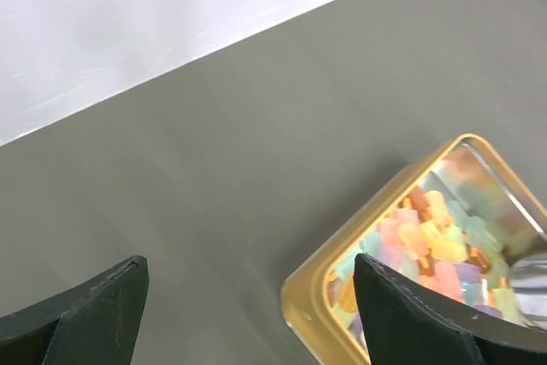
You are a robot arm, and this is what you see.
1. How far across, left or right, is the shiny metal scoop at column 529, row 273 from the jaws, in centimeters?
Right 22.6 cm
2. What's the horizontal offset of the gold tin at column 465, row 169 from the tool tip in this view, in centimeters?
Right 16.7 cm
3. How far must I push the gripper forward so the fingertips line up with the shiny metal scoop at column 529, row 273, in centimeters?
Around 7.7 cm
4. I want to know how far the gold tin at column 465, row 169 is from the camera. (in centimeters)
Around 28.7 cm
